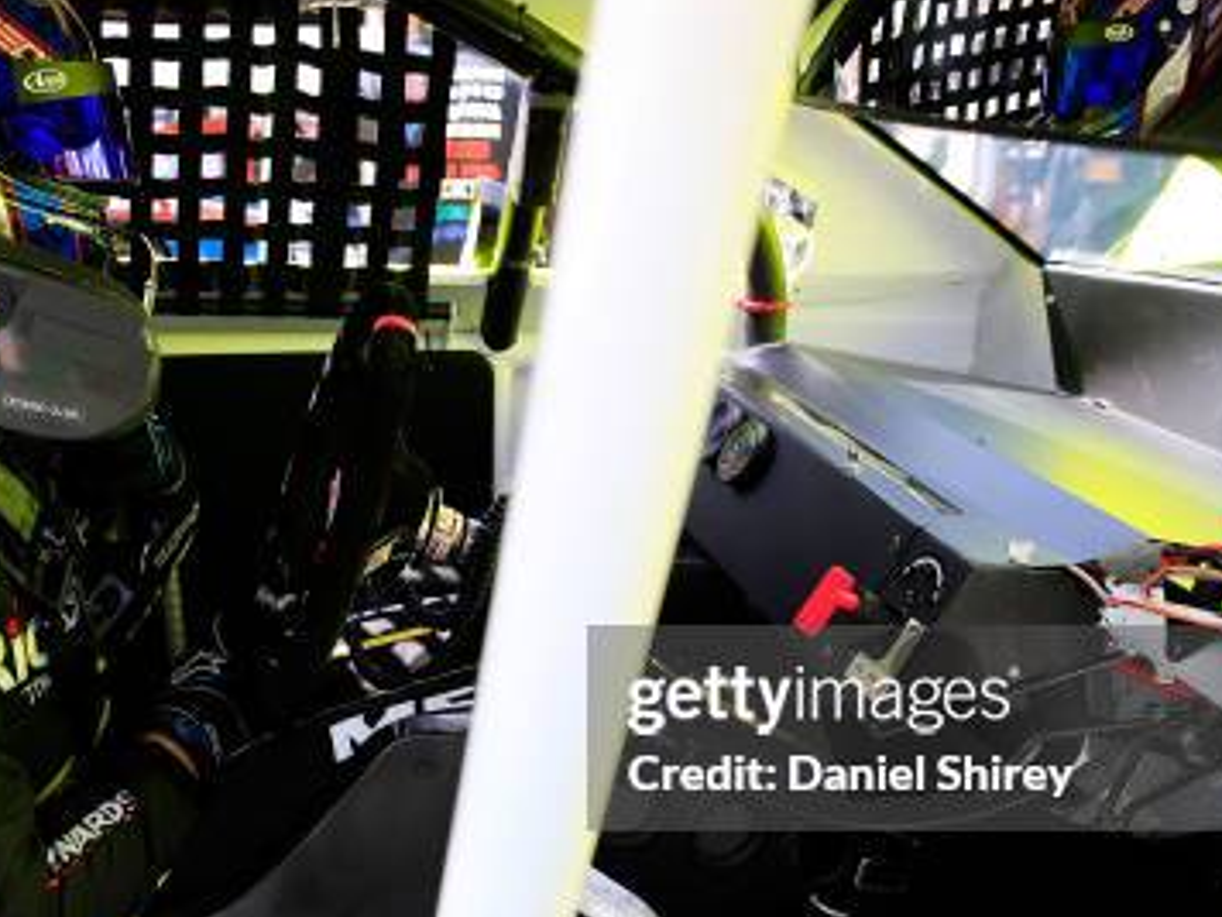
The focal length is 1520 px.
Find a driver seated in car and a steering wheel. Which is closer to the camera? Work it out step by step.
Driver seated in car: at (25, 513), depth ≈ 115.1 cm
Steering wheel: at (334, 499), depth ≈ 142.6 cm
Depths: 115.1 < 142.6
Closer: driver seated in car
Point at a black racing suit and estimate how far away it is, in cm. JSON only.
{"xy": [36, 719], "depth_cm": 113.5}
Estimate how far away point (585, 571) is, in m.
0.63
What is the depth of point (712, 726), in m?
1.15
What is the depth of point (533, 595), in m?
0.64
